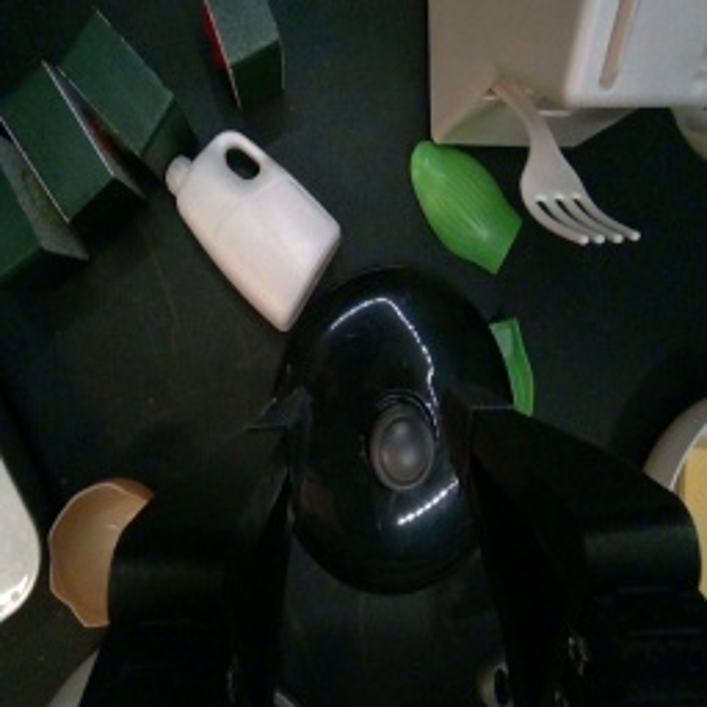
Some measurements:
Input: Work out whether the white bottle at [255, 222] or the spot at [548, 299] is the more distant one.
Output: It's the spot at [548, 299].
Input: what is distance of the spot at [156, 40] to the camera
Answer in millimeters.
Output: 203 millimeters from the camera.
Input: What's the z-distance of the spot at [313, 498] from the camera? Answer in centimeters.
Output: About 20.4 centimeters from the camera.
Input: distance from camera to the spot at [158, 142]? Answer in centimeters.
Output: 17.6 centimeters from the camera.
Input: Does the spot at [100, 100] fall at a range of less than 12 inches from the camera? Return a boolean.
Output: true
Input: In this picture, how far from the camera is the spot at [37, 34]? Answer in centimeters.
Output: Around 19.8 centimeters.
